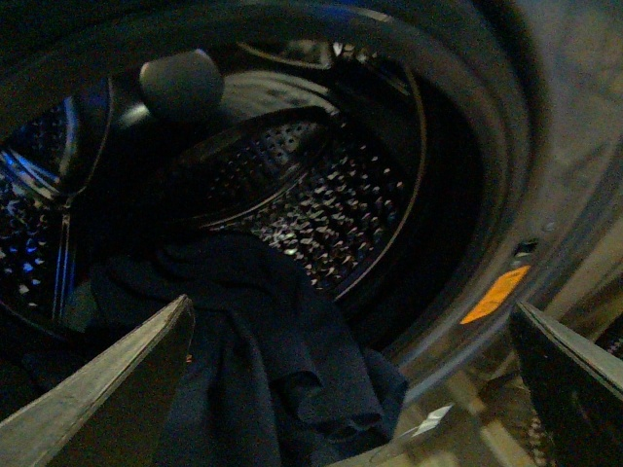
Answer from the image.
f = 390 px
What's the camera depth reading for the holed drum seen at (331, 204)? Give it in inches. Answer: 24.6 inches
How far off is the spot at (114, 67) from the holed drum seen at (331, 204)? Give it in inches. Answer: 19.9 inches
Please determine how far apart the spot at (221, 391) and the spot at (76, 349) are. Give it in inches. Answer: 4.9 inches
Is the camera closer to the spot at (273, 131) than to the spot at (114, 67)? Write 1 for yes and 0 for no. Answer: 0
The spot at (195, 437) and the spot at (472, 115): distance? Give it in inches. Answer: 11.2 inches
